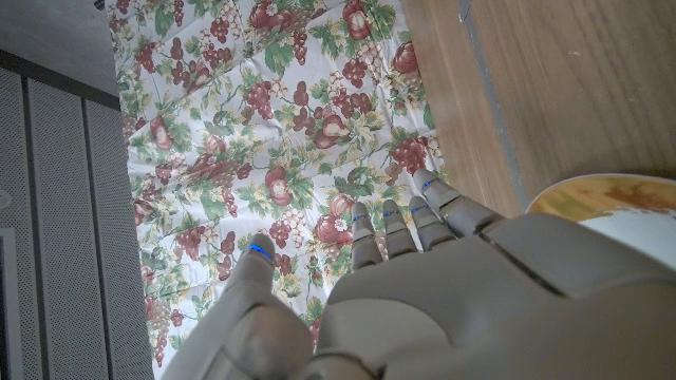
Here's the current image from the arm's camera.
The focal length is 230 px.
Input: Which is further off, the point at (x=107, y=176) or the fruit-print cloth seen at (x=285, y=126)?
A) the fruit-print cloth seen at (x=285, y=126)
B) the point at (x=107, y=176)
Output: B
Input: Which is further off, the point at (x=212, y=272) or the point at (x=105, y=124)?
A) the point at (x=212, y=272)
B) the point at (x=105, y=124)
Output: B
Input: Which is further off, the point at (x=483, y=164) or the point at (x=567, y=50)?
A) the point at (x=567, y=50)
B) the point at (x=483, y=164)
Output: B
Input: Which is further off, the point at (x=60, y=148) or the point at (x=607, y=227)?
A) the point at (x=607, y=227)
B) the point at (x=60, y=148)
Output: B
